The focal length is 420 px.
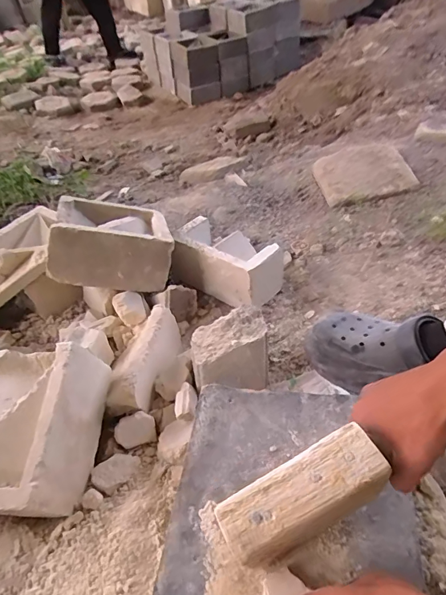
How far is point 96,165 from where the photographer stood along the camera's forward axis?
1.851m

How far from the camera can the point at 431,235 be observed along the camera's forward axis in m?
0.822

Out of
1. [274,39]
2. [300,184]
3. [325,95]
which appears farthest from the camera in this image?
[274,39]

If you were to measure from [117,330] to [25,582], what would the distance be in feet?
1.188

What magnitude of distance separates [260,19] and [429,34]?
3.665 ft

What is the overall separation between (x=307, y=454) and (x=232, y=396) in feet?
0.627

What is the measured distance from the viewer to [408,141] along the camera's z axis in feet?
3.667

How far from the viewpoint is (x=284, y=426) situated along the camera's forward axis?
0.493m

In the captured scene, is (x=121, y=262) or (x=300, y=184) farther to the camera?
(x=300, y=184)

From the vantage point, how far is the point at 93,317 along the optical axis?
2.428 feet

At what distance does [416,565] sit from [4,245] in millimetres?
834

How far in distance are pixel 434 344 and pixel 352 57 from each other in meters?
1.603

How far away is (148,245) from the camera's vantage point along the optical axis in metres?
0.691

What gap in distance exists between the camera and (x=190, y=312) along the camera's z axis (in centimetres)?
74.6

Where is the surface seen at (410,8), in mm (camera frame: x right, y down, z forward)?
(843, -1296, 1880)

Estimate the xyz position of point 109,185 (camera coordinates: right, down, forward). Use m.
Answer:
(-0.463, -0.459, 1.710)

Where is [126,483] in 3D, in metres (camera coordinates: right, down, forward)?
(-0.118, 0.228, 0.513)

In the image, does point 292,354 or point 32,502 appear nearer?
point 32,502

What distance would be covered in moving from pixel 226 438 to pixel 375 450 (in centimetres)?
19.8

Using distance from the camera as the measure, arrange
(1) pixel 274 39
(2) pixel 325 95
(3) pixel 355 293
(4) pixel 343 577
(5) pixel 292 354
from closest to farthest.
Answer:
(4) pixel 343 577
(5) pixel 292 354
(3) pixel 355 293
(2) pixel 325 95
(1) pixel 274 39

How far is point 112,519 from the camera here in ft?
1.537

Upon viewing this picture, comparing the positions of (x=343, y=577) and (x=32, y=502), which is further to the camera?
(x=32, y=502)

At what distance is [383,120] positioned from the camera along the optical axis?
1343mm
